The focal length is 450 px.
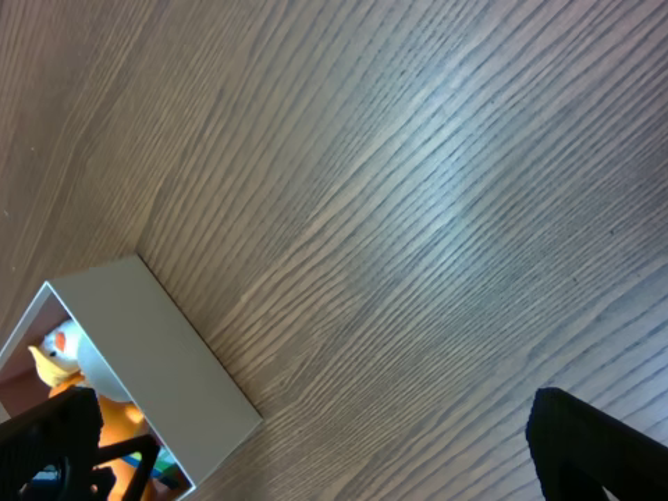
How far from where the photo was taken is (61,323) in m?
0.40

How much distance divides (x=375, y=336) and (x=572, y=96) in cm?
19.6

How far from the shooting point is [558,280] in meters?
0.28

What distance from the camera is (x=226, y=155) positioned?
349 mm

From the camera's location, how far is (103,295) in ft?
1.16

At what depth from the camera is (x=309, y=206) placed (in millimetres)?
331

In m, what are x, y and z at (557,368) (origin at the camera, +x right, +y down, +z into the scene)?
(0.139, 0.074, 0.289)

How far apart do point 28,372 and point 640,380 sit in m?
0.53

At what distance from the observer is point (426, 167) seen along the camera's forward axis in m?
0.29

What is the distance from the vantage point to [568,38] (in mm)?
249

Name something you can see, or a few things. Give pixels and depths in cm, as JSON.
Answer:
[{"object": "container", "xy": [146, 348], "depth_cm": 35.1}]

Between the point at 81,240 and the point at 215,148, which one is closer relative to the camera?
the point at 215,148

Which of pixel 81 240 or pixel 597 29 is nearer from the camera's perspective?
pixel 597 29

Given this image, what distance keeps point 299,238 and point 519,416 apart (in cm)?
19.3

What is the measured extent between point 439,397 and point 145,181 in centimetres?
29.8

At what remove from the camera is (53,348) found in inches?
15.33

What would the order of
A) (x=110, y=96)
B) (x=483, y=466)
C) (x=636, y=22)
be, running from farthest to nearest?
1. (x=110, y=96)
2. (x=483, y=466)
3. (x=636, y=22)

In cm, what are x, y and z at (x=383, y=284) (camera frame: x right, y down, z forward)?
(3.4, 2.4, 32.2)
